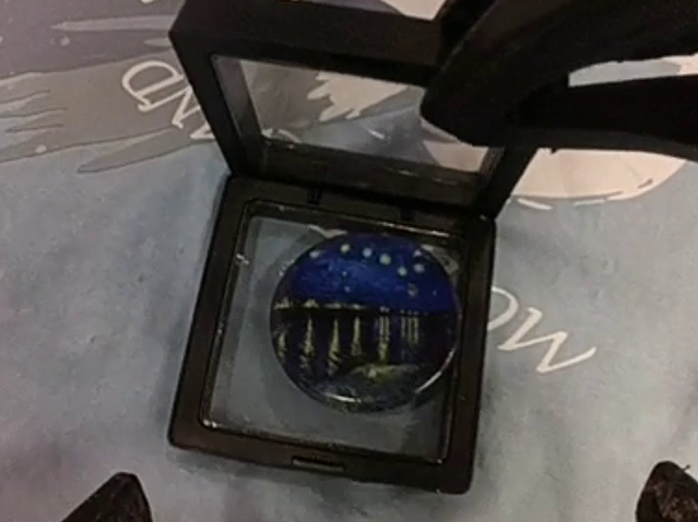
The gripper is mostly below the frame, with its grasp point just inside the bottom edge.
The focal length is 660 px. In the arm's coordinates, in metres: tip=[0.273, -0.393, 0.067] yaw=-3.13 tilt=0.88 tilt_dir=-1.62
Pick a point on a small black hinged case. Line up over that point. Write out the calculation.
Small black hinged case: at (336, 350)
Spot straight below the gripper: (377, 493)
Error right in the image ≈ -0.010 m
Error up in the image ≈ 0.032 m
Image right, in the arm's axes = (cos(yaw), sin(yaw)) = (cos(-3.13), sin(-3.13)) = (-1.000, -0.012)
Image up, in the arm's axes = (-sin(yaw), cos(yaw)) = (0.012, -1.000)
Move = error right × image right + error up × image up = -0.010 × (-1.000, -0.012) + 0.032 × (0.012, -1.000) = (0.010, -0.032) m
Target = tip + move = (0.273, -0.393) + (0.010, -0.032) = (0.283, -0.425) m
Length of the move = √(0.010² + (-0.032)²) = 0.034 m
Already lined up (within 0.02 m)? 0.034 ≥ 0.02, so no
